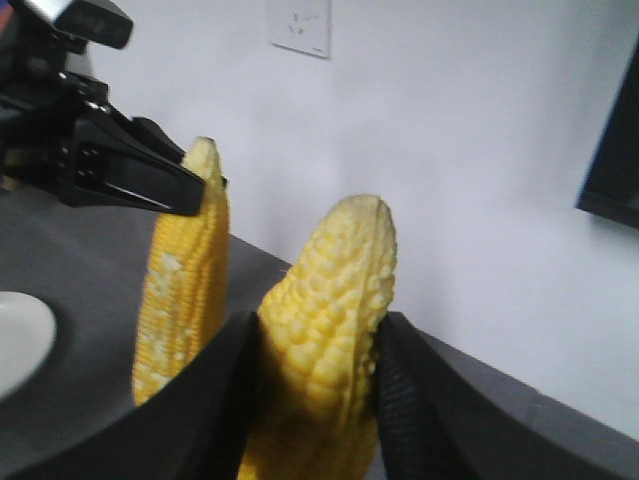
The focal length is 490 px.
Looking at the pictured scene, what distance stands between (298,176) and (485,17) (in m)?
0.327

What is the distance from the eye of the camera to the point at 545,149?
48.8 cm

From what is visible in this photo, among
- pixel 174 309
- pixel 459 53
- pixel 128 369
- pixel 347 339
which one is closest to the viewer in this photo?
pixel 347 339

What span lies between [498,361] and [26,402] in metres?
0.596

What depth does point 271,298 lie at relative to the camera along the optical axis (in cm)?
11.9

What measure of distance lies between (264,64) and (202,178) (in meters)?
0.387

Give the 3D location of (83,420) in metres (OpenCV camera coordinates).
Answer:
(-0.278, 0.229, 0.588)

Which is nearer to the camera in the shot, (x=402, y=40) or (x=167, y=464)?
(x=167, y=464)

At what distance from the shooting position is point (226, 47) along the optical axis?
666 mm

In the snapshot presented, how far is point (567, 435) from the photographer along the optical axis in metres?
0.592

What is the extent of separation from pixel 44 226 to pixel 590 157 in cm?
83.4

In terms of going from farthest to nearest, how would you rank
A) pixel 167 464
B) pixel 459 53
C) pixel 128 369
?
pixel 128 369 → pixel 459 53 → pixel 167 464

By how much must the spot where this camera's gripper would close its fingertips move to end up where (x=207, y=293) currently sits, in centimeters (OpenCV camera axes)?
(-6.8, 1.1, 18.2)

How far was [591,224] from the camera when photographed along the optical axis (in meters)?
0.497

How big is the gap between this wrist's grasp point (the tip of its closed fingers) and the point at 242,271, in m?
0.688

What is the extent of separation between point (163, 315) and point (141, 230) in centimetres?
61.1

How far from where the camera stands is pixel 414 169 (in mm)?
585

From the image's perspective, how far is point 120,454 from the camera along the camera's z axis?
0.064 meters

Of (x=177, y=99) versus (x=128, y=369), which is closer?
(x=128, y=369)

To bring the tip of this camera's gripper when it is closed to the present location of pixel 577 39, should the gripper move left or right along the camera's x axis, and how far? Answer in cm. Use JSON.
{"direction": "right", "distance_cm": 22.2}

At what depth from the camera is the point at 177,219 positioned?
0.984 feet

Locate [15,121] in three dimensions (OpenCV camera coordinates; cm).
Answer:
(-16.7, -5.8, 27.3)

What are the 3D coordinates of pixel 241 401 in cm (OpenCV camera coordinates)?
(-1.2, 2.7, 7.7)

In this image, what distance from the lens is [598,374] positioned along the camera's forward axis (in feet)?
1.890

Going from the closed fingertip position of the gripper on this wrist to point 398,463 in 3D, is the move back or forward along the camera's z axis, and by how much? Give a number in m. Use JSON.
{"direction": "back", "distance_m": 0.028}

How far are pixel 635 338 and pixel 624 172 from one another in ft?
0.764
